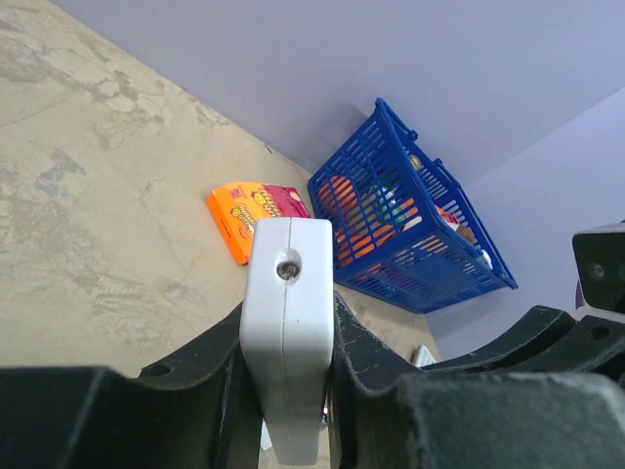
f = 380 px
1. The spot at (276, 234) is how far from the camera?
3.5 in
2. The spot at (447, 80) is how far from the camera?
26.8 in
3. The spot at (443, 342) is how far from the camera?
33.9 in
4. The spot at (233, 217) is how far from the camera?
18.5 in
